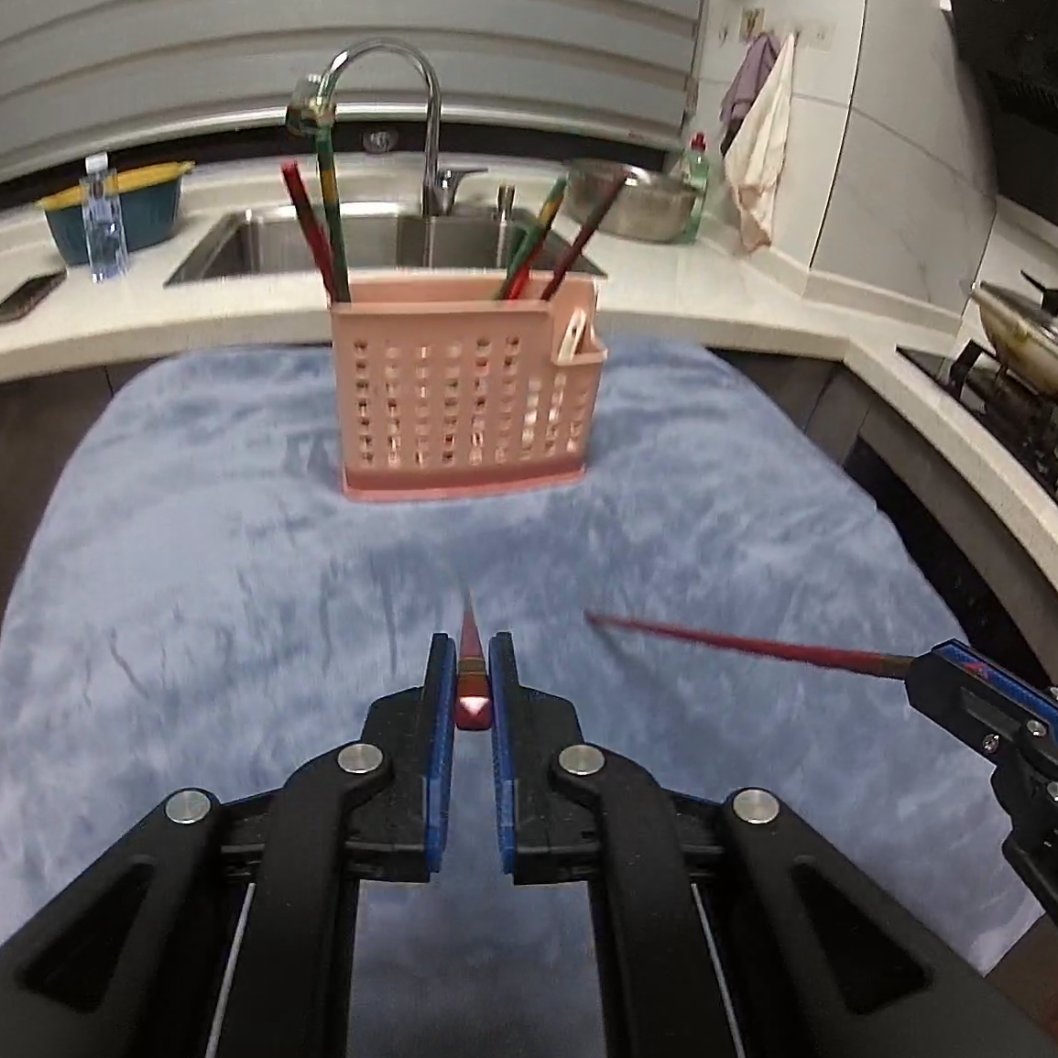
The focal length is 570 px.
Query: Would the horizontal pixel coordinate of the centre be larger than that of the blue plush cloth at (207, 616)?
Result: Yes.
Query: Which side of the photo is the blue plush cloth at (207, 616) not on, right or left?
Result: Right.
